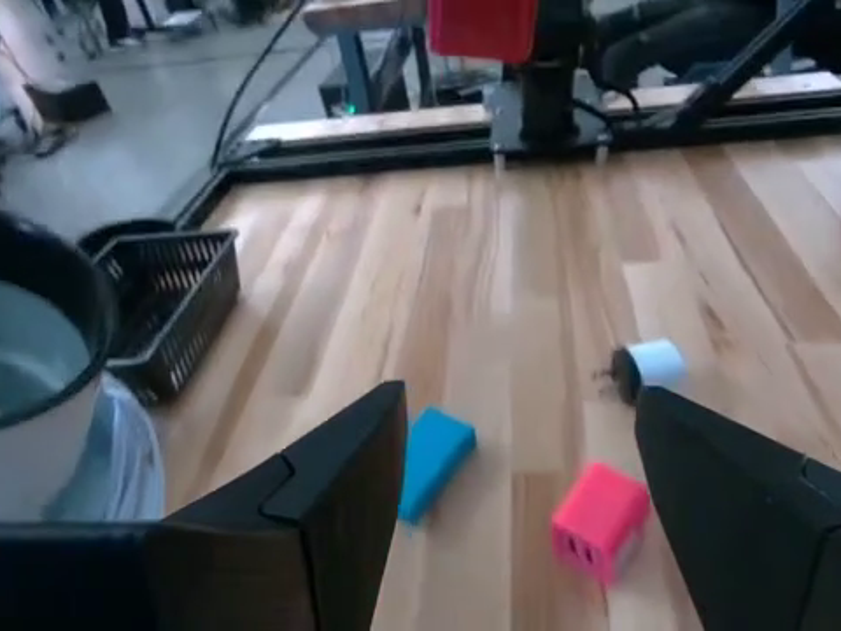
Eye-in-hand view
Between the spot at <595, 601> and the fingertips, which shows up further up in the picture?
The fingertips are further up in the picture.

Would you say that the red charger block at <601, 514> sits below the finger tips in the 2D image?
Yes.

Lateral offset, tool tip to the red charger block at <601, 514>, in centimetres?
About 5.0 centimetres to the right, I think.

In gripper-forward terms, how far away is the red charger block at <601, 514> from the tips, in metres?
0.121 metres along the approach axis.

